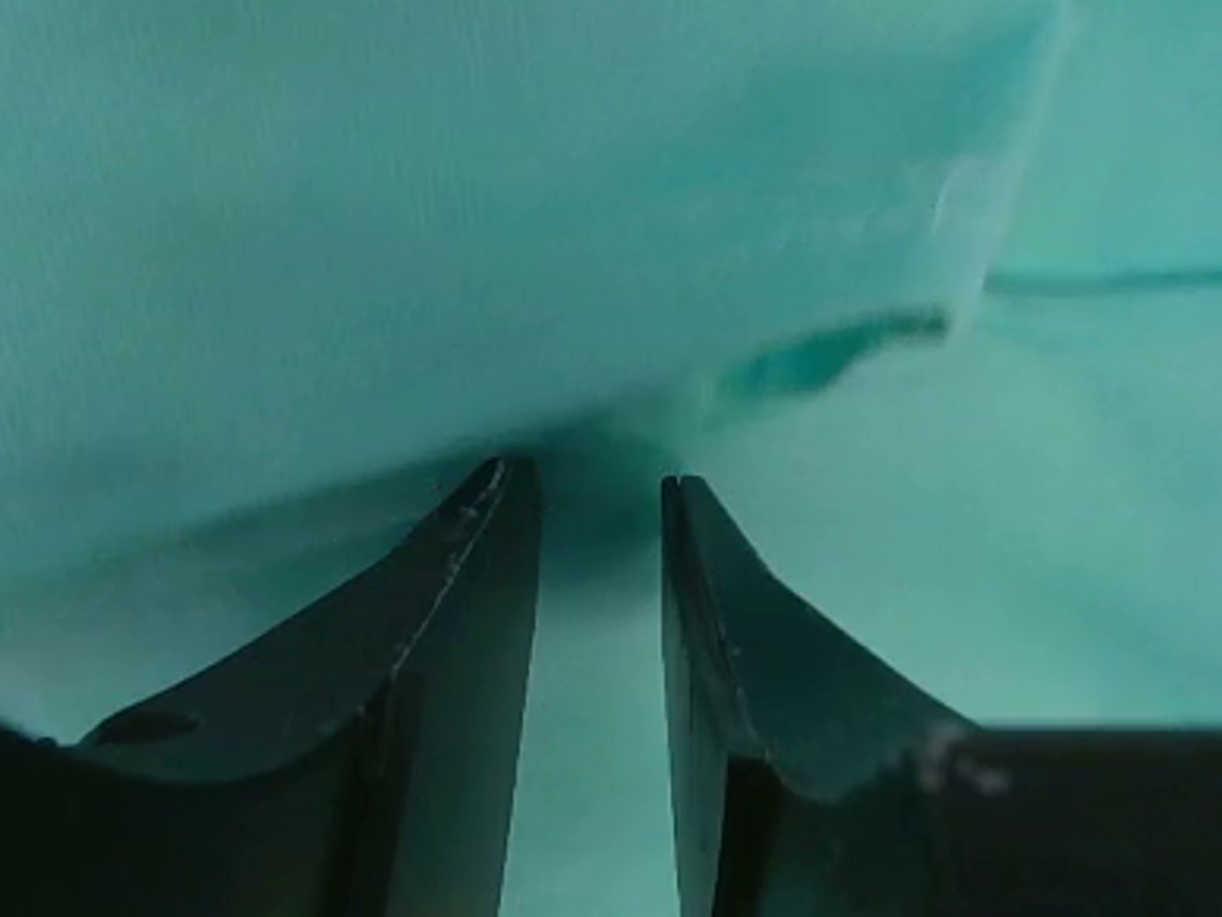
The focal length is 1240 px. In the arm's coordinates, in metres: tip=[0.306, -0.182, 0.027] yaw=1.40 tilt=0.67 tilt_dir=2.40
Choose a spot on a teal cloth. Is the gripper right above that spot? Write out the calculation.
Teal cloth: pixel (996, 74)
Going straight down, the gripper lands at: (584, 485)
Offset right in the image ≈ 0.050 m
Offset up in the image ≈ 0.048 m
Image right, in the arm's axes = (cos(yaw), sin(yaw)) = (cos(1.40), sin(1.40)) = (0.170, 0.985)
Image up, in the arm's axes = (-sin(yaw), cos(yaw)) = (-0.985, 0.170)
Move = offset right × image right + offset up × image up = 0.050 × (0.170, 0.985) + 0.048 × (-0.985, 0.170) = (-0.039, 0.057) m
Target = tip + move = (0.306, -0.182) + (-0.039, 0.057) = (0.267, -0.125) m
Distance to move = √((-0.039)² + 0.057²) = 0.069 m
Lined up (within 0.02 m)? 0.069 ≥ 0.02, so no
